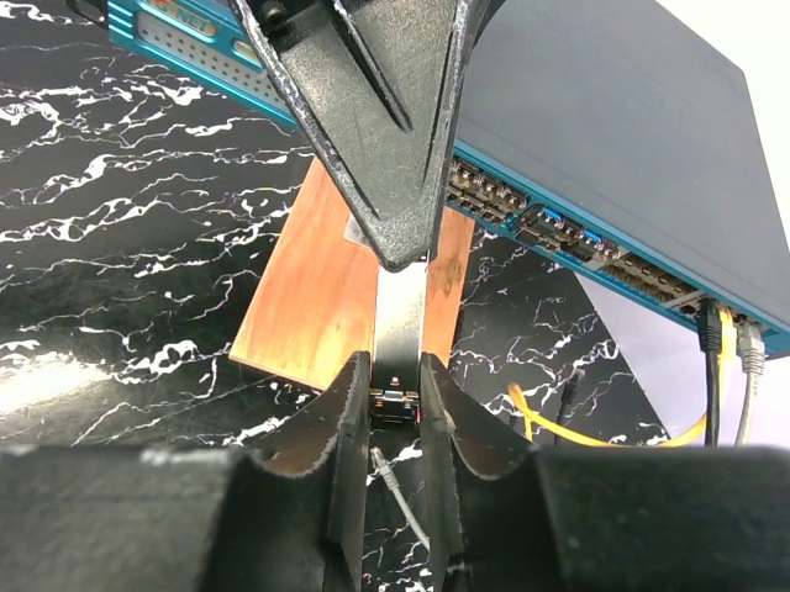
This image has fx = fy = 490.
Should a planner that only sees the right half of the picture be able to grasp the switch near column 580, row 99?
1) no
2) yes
2)
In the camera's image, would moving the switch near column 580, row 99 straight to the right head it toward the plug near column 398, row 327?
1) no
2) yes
1)
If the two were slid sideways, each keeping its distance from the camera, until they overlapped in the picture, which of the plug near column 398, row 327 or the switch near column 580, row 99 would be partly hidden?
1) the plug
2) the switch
2)
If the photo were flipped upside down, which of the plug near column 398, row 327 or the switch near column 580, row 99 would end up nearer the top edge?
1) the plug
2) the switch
1)
